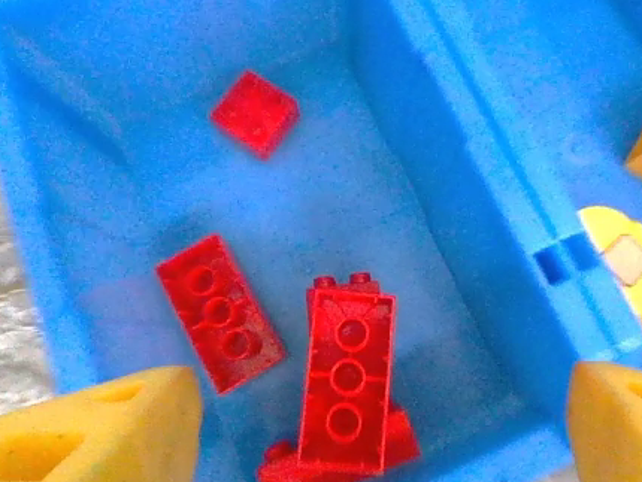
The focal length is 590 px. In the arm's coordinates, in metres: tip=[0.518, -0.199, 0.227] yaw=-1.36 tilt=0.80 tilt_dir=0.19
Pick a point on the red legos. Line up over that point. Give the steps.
Red legos: at (348, 375)
Spot straight below the gripper: (374, 396)
Error right in the image ≈ -0.010 m
Error up in the image ≈ 0.008 m
Image right, in the arm's axes = (cos(yaw), sin(yaw)) = (cos(-1.36), sin(-1.36)) = (0.209, -0.978)
Image up, in the arm's axes = (-sin(yaw), cos(yaw)) = (0.978, 0.209)
Move = error right × image right + error up × image up = -0.010 × (0.209, -0.978) + 0.008 × (0.978, 0.209) = (0.006, 0.011) m
New position = tip + move = (0.518, -0.199) + (0.006, 0.011) = (0.524, -0.188) m
Distance to move = √(0.006² + 0.011²) = 0.013 m
Lined up before moving (within 0.02 m)? 0.013 < 0.02, so yes
